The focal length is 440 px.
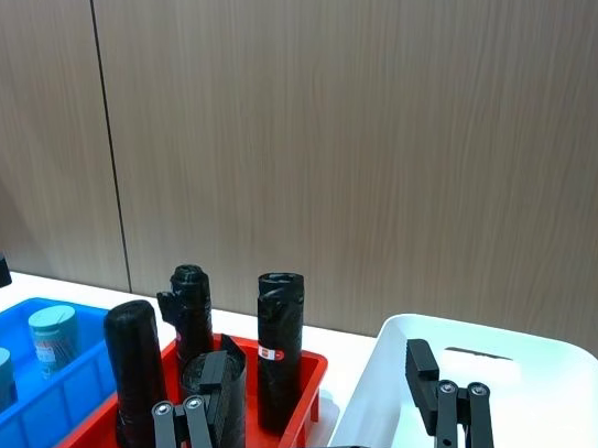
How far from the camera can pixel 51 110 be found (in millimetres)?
694

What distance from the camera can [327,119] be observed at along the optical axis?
1.825 feet

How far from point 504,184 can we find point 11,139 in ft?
2.529

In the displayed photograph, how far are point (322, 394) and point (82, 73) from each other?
57.4 centimetres

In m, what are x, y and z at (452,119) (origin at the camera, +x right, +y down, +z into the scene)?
(0.181, -0.124, 0.507)

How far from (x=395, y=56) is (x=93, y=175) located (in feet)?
1.652

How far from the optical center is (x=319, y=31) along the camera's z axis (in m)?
0.527

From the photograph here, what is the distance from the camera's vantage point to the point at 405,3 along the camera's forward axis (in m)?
0.487

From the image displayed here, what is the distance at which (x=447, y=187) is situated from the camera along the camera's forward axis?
532 mm

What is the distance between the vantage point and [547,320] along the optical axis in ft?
1.771

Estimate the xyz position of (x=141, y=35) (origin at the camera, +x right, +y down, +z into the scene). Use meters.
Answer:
(-0.220, -0.264, 0.606)

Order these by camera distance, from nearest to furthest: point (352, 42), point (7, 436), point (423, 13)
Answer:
point (7, 436) < point (423, 13) < point (352, 42)

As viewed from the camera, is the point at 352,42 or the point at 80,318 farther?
the point at 80,318

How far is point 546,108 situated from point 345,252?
0.300 meters

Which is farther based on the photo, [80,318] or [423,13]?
[80,318]

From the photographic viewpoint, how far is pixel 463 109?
0.500m

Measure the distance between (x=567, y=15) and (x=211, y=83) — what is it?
0.427 m

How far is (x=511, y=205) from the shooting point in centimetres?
51.3

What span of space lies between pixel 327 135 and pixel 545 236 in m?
0.294

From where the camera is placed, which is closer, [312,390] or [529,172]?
[312,390]

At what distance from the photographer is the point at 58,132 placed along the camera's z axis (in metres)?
0.702

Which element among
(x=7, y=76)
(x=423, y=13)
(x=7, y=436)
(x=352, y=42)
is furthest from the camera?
(x=7, y=76)

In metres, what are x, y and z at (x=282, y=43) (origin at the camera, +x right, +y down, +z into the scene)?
(-0.021, -0.228, 0.546)
